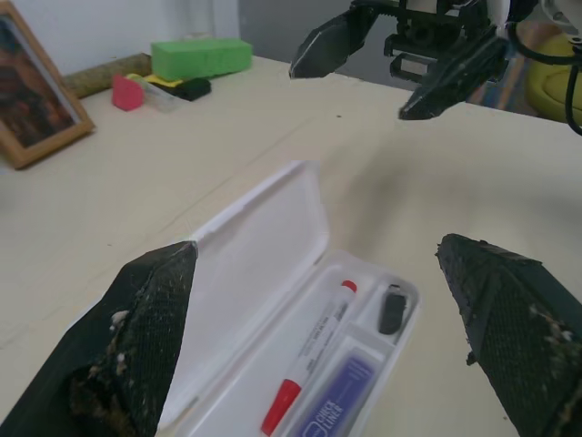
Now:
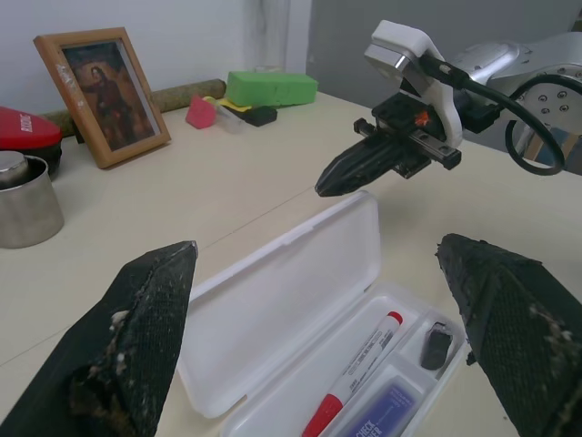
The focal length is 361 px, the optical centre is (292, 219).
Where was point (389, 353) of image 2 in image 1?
[346, 325]
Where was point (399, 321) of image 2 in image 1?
[353, 290]
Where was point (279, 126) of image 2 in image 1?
[215, 98]
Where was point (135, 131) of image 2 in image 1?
[50, 122]
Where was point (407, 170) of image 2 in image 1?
moved
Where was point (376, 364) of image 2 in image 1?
[333, 339]
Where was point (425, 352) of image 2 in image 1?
[382, 317]
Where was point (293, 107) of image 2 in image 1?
[228, 76]
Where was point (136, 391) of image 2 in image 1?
on the gripper
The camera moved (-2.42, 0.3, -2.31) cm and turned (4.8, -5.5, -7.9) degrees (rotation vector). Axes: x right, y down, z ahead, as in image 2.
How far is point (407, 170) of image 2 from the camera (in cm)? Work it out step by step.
Same point in image 1: it moved, so can't triangulate
Estimated depth: about 30.1 cm
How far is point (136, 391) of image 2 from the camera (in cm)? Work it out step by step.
Same point in image 1: it moves with the camera, so can't triangulate
Estimated depth: about 6.2 cm
